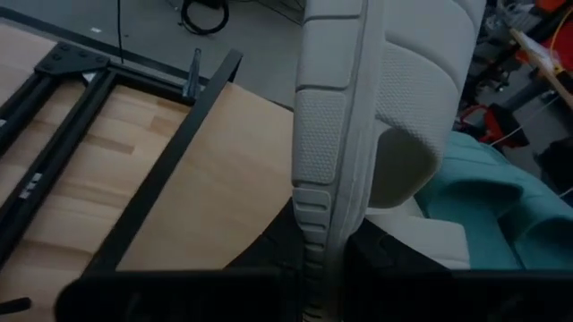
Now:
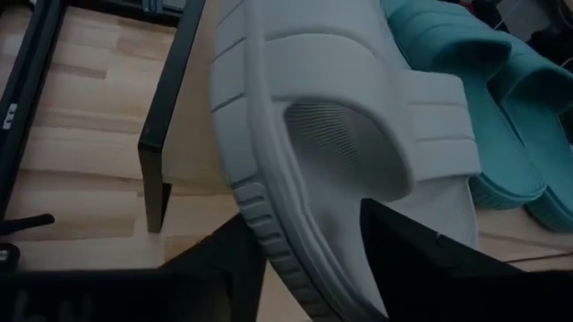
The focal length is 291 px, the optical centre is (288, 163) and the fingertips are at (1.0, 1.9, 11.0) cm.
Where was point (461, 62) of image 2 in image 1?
[471, 194]
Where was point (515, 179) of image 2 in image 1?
out of view
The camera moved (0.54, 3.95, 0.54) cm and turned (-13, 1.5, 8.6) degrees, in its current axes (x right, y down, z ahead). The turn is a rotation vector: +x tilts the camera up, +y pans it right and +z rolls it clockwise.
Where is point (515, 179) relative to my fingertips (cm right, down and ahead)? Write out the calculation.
Same point in image 1: out of view, so can't triangulate
Depth ≈ 22.6 cm
Right of the camera ≈ 17.9 cm
Down from the camera ≈ 1.2 cm
From the fingertips = (right, down, depth) - fingertips = (17.9, 1.2, 22.6) - (1.0, 1.9, 11.0) = (16.9, -0.7, 11.6) cm
If I closed now, would that point be between the fingertips? no
